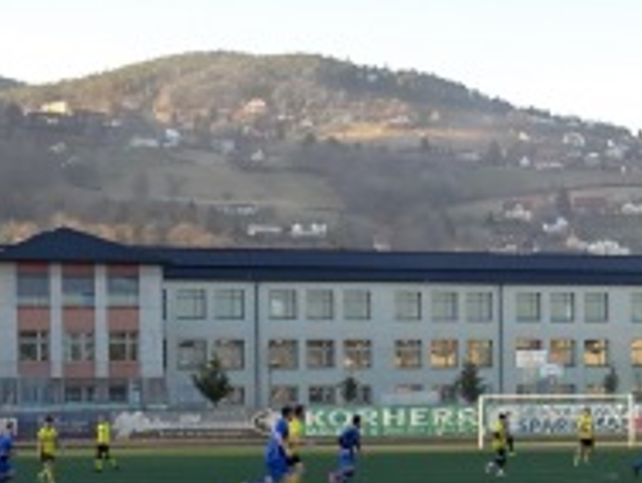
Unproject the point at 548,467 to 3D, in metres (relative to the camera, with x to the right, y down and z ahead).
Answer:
(5.55, 5.53, 41.93)

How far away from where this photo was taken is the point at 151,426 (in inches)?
2740

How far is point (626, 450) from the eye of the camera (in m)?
53.3

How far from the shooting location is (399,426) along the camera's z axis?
67407mm

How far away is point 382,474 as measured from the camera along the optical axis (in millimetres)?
39778

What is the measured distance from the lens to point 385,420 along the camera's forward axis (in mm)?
67605

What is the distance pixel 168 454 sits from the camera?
56.2 meters

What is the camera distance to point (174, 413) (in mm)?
71170

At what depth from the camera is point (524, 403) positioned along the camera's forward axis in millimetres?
67684

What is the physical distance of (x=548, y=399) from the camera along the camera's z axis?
6653 cm
